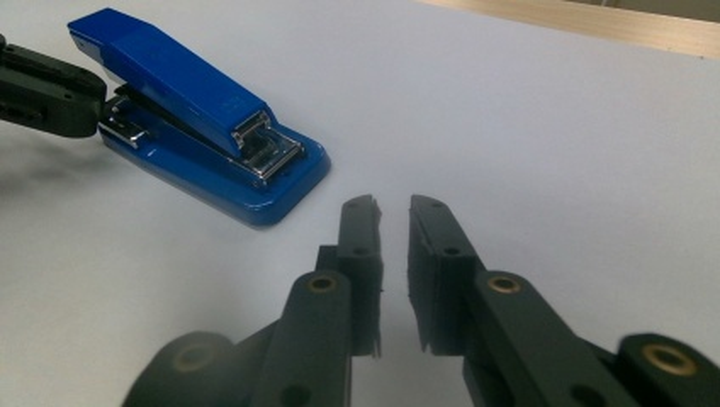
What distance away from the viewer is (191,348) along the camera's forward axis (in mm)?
60

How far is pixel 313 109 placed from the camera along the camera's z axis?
209 millimetres

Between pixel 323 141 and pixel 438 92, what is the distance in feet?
0.239

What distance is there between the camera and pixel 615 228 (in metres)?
0.141

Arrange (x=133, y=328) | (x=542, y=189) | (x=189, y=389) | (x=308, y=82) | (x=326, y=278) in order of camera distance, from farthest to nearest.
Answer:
(x=308, y=82), (x=542, y=189), (x=133, y=328), (x=326, y=278), (x=189, y=389)

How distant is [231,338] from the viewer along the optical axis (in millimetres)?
127

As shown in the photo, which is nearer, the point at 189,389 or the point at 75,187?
the point at 189,389

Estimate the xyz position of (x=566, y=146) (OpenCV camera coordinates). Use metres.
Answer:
(0.097, -0.026, 0.172)

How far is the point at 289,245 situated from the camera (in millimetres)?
150

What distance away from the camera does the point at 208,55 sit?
10.37 inches

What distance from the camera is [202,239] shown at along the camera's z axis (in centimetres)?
15.5

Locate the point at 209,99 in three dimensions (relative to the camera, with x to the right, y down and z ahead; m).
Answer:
(-0.061, -0.043, 0.151)

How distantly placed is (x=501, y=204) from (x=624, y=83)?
0.380 feet

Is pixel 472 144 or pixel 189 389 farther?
pixel 472 144

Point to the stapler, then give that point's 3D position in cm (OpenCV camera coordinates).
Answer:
[182, 83], at (-7.4, -5.0, 15.3)

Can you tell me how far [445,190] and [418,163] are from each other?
2.0cm

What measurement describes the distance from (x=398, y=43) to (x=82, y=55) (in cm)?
24.2

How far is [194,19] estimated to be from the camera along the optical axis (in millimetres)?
306
